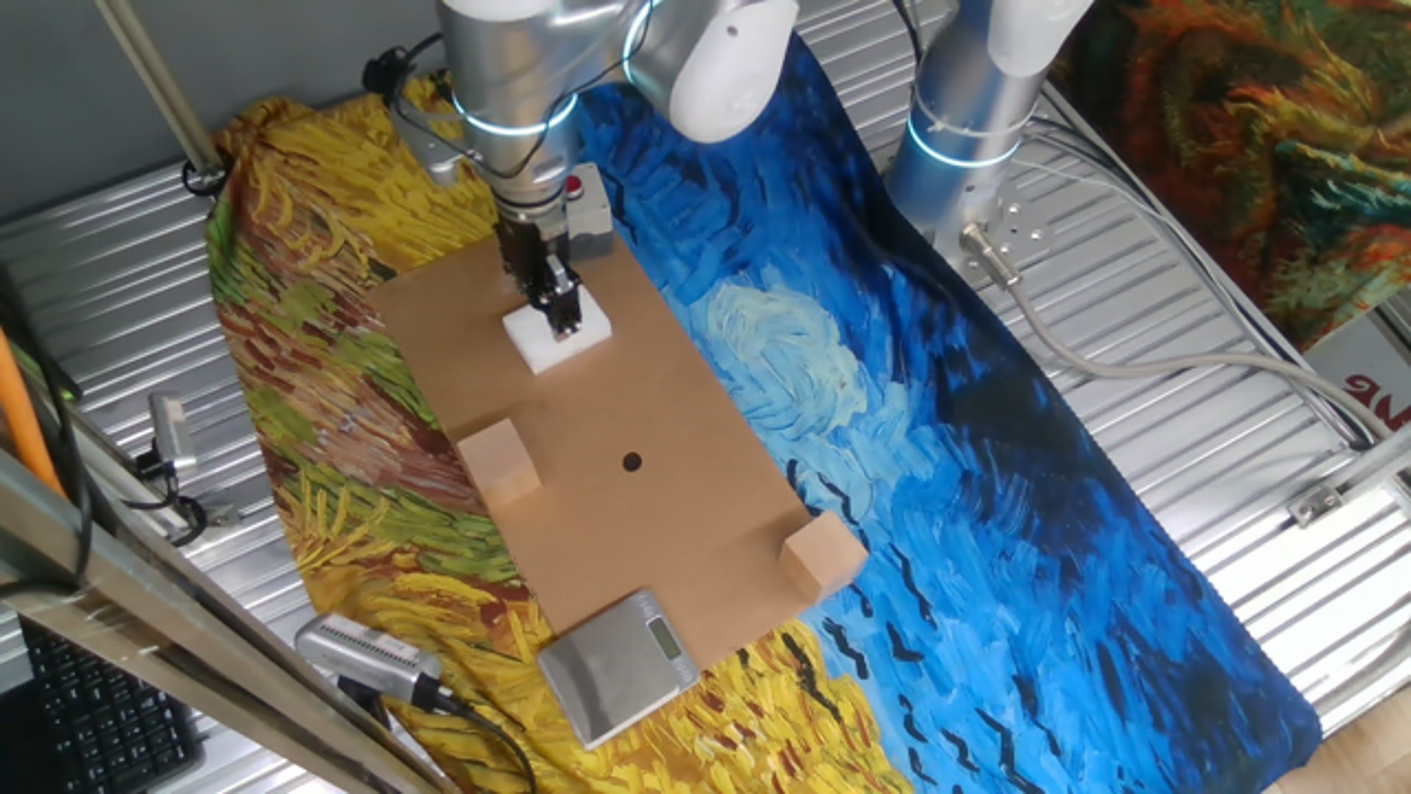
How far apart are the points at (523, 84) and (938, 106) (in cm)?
46.8
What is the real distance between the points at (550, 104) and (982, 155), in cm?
49.6
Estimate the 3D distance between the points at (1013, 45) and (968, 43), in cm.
4.7
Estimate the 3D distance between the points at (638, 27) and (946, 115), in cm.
40.6
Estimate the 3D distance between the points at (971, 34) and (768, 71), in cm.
29.1
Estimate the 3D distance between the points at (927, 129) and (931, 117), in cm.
1.8
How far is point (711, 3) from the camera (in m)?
0.724
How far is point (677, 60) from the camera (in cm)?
75.0
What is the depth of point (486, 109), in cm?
79.7
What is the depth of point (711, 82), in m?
0.745
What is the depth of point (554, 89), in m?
0.797
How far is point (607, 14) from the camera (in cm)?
75.8
